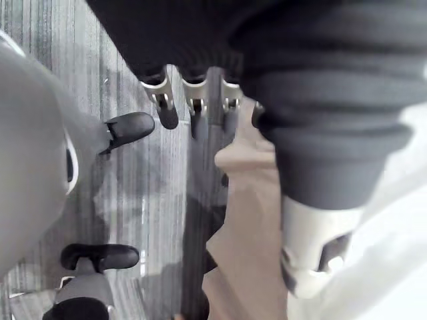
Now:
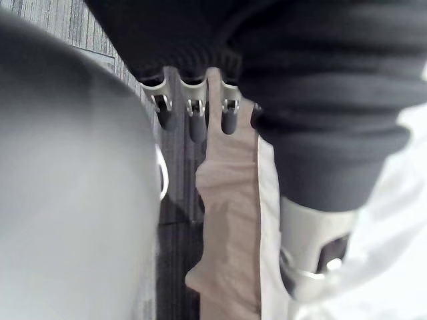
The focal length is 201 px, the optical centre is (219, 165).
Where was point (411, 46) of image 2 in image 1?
on the gripper
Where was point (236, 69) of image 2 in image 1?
on the gripper
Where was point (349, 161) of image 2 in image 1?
moved
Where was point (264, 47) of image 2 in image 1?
on the gripper
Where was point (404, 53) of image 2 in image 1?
on the gripper
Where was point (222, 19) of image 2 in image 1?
on the gripper
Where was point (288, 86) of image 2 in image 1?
on the gripper
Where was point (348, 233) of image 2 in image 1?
on the gripper
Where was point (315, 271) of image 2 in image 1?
on the gripper
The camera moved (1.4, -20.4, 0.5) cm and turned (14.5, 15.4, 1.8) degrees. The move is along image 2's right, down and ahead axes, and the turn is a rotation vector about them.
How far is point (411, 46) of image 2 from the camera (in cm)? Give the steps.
Match in image 1: it moves with the camera, so can't triangulate
Estimated depth ≈ 4.3 cm
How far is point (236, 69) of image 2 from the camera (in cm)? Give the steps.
Match in image 1: it moves with the camera, so can't triangulate
Estimated depth ≈ 7.5 cm
